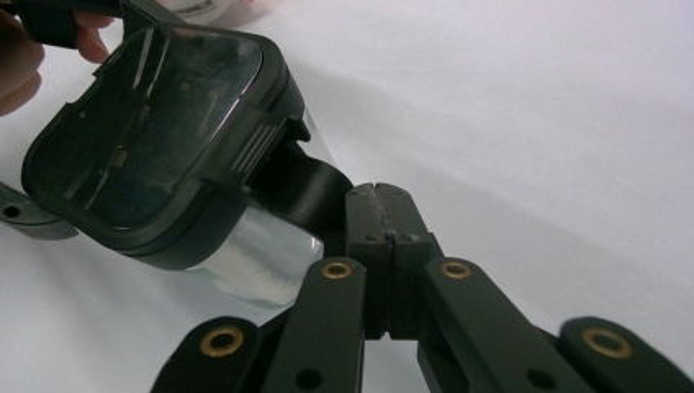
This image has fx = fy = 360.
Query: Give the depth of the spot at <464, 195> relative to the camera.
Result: about 15.7 cm
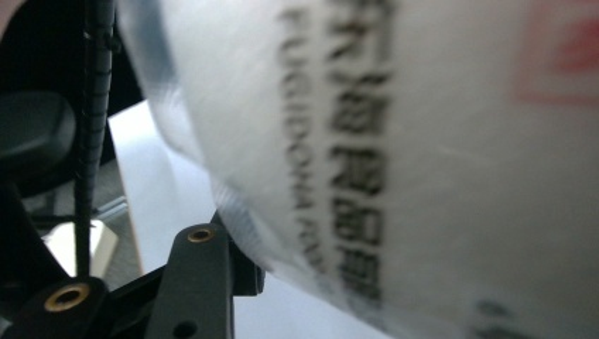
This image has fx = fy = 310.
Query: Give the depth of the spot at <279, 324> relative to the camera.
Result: about 17.6 cm
